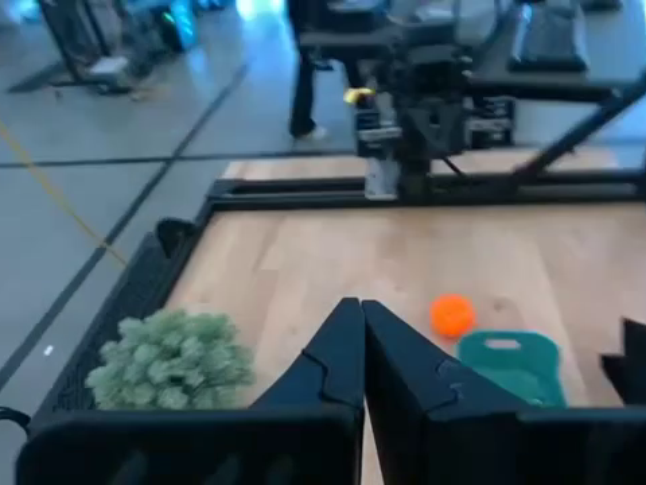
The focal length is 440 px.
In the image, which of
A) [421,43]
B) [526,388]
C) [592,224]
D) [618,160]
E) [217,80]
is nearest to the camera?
[526,388]

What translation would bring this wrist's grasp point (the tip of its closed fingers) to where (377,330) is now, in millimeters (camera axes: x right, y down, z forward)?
(0, -2, -22)

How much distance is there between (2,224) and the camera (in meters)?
2.570

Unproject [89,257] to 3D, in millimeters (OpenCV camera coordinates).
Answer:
(-1188, 79, 2211)

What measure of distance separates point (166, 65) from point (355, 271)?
476.4cm

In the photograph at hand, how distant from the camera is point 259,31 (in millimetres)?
5037

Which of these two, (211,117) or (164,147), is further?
(211,117)

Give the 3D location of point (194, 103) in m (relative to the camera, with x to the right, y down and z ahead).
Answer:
(-1.076, -1.167, 3.655)

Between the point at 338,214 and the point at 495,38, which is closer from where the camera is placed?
the point at 338,214

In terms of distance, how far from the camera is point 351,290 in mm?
623

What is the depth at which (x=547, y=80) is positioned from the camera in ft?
3.099

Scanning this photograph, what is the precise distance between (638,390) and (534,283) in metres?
0.185

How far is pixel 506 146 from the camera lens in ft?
1.671

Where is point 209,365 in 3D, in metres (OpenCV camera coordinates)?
(-0.106, 0.115, 0.404)

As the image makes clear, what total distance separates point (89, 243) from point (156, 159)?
87.5 centimetres

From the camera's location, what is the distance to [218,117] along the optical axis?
3.369m

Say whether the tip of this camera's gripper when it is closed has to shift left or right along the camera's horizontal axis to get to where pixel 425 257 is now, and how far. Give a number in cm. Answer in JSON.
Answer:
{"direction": "right", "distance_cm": 14.4}

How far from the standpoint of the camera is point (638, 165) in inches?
29.35

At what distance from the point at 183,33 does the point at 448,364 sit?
18.170 feet

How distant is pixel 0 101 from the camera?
4.329m

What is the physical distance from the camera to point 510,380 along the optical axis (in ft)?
1.572

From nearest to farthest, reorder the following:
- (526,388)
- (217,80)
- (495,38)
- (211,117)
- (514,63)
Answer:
(526,388) → (514,63) → (495,38) → (211,117) → (217,80)

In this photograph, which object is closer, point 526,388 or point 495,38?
point 526,388

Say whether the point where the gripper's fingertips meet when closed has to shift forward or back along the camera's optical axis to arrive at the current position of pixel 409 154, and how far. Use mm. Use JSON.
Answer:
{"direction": "forward", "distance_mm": 405}

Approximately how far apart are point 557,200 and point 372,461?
0.526 m

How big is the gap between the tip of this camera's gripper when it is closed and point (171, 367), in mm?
336

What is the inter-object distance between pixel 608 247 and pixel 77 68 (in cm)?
491.4
